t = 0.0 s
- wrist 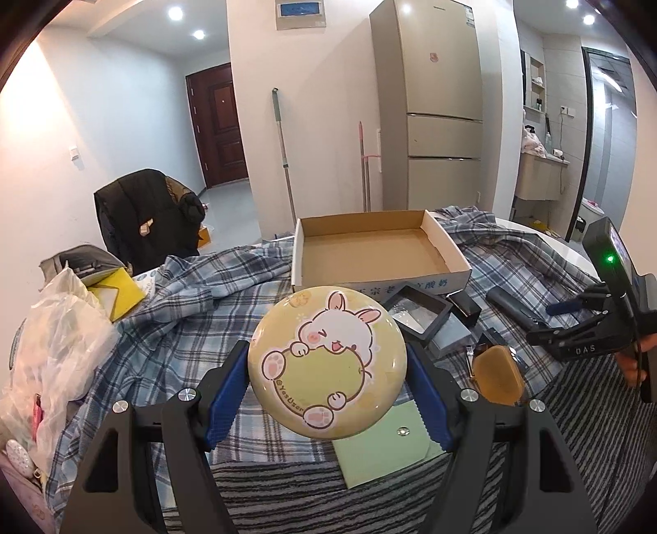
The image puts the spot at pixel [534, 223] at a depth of 79.2 in.
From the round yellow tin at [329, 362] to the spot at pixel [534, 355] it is 11.3 in.
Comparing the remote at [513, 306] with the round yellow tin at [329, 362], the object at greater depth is the remote.
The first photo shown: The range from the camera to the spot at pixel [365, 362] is 3.8 in.
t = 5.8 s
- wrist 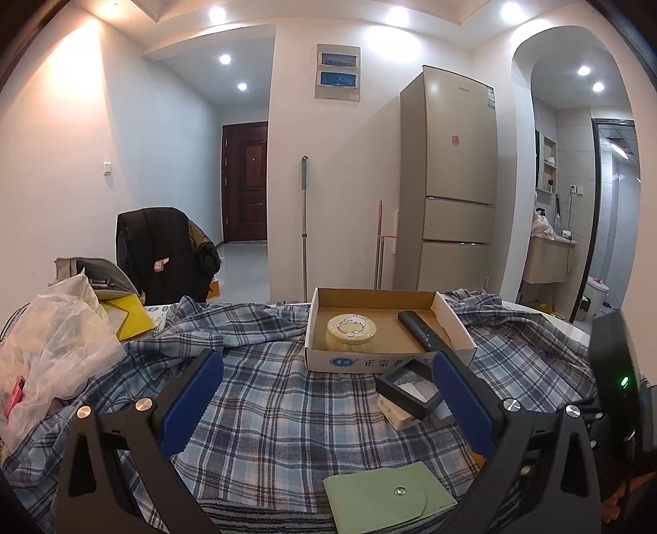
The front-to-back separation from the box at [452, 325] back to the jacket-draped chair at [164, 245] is 32.7 in.
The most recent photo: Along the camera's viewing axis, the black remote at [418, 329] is 15.6 in out.
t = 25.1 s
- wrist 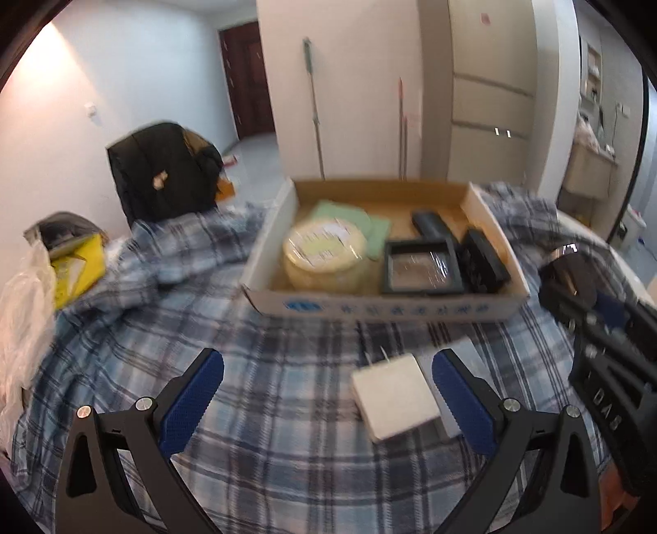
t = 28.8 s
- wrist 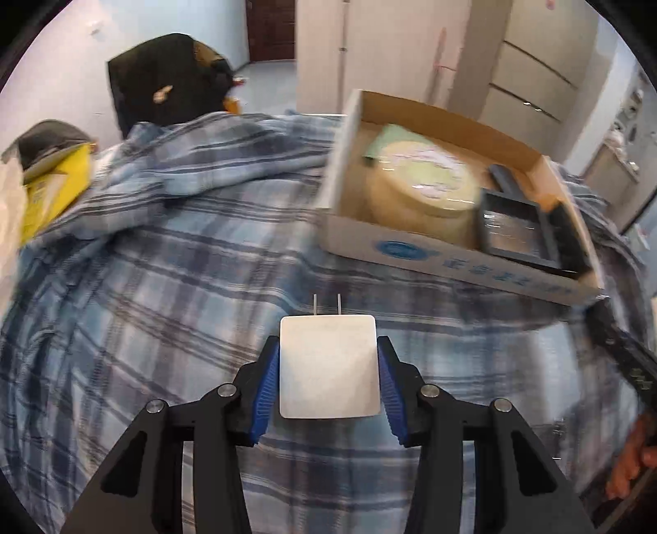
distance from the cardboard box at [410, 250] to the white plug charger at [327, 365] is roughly 3.0 in
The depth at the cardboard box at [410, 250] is 5.3 in.
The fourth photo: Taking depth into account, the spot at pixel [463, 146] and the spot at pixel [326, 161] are 6.5 in apart.
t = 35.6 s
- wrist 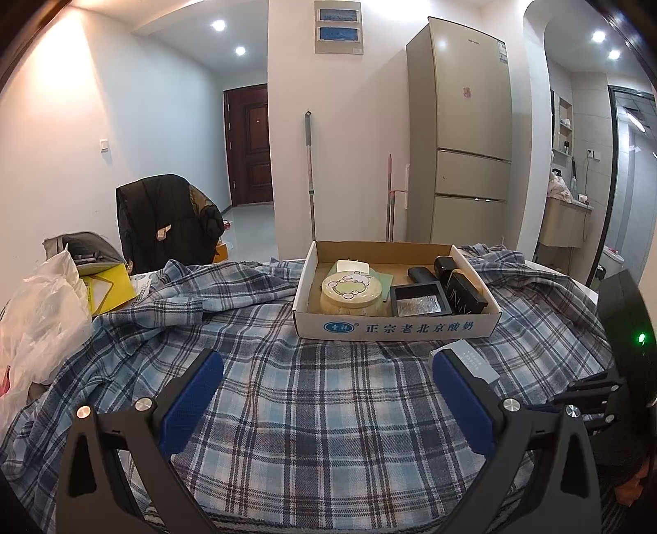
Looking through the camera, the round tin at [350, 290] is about 10.9 in away.
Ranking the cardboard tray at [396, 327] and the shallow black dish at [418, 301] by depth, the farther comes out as the shallow black dish.
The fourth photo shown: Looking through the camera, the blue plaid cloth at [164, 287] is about 5.7 in away.
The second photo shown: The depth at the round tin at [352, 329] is 13.3 in.
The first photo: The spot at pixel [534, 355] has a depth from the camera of 8.7 in.
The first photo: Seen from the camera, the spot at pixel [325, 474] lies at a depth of 5.9 in.
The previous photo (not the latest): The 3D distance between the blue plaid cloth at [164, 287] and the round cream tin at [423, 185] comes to 6.9 in.
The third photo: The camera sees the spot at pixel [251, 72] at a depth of 112.7 in.
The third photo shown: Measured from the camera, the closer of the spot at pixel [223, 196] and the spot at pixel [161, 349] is the spot at pixel [161, 349].
